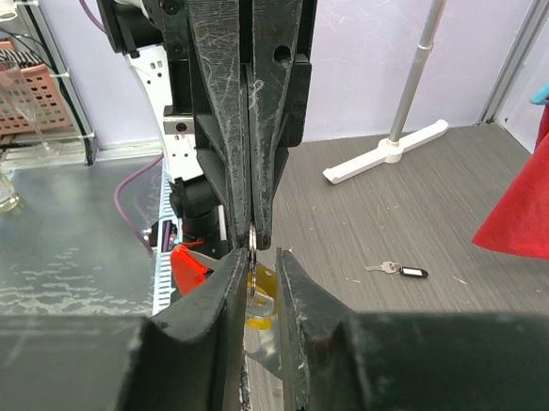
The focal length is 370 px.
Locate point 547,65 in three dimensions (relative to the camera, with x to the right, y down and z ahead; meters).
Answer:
(0.598, -0.307, 0.821)

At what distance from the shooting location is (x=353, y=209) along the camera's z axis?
0.74 meters

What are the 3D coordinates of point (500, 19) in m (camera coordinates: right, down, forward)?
(0.498, -0.411, 0.826)

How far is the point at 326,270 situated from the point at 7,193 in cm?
64.2

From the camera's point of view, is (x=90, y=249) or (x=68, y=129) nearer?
(x=90, y=249)

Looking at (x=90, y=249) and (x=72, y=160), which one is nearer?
(x=90, y=249)

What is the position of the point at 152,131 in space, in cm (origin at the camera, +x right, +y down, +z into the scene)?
(-28.9, -17.5, 86.7)

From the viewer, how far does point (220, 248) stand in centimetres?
66.7

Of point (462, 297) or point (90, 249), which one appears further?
point (90, 249)

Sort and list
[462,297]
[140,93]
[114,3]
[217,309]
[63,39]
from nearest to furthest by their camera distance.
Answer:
[217,309] → [114,3] → [462,297] → [63,39] → [140,93]

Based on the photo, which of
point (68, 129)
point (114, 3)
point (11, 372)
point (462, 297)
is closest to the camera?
point (11, 372)

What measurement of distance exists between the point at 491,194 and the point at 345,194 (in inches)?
11.88

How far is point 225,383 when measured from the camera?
0.235 feet

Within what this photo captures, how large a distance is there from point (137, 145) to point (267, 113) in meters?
0.79

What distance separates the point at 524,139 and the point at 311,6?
94.0 centimetres

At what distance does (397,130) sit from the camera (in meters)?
0.80

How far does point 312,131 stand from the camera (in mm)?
953

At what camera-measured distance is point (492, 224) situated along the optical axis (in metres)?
0.50

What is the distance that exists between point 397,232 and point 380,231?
0.103ft

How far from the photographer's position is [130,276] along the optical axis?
24.62 inches

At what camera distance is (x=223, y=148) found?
0.537ft

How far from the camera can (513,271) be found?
2.079 ft

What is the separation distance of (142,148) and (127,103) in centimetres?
10.8
